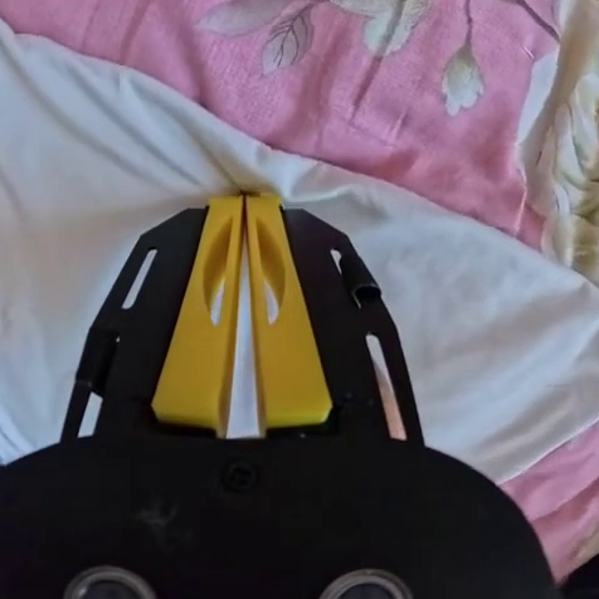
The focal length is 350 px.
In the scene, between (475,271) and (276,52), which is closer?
(276,52)

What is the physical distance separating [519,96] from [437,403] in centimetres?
17.6

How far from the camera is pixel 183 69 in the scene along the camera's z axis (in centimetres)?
13.7

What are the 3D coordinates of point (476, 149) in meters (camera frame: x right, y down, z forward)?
(0.094, -0.070, 0.159)

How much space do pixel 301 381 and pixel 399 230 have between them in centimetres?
12.2

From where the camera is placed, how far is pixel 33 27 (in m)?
0.117

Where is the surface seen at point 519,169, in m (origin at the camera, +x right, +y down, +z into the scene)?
(0.121, -0.061, 0.163)

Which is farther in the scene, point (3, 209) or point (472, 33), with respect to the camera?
point (3, 209)

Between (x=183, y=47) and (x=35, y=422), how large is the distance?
11.75 inches

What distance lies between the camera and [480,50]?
0.444 feet

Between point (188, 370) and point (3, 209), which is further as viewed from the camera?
point (3, 209)

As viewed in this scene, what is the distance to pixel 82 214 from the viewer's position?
16.3 cm

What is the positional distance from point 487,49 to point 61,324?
29.0 cm

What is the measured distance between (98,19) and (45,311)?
0.179 m

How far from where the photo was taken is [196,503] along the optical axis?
4.9cm

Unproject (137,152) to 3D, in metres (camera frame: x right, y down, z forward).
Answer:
(-0.080, -0.070, 0.151)

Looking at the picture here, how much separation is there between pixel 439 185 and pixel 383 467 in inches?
5.89

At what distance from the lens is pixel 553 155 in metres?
0.158

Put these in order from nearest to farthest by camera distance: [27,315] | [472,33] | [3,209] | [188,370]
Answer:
[188,370], [472,33], [3,209], [27,315]

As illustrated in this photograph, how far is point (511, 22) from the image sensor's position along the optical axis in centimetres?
12.7

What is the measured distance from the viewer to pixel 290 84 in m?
0.144

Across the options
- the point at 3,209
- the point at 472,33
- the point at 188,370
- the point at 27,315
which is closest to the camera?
the point at 188,370

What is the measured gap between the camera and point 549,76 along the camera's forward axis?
139 millimetres
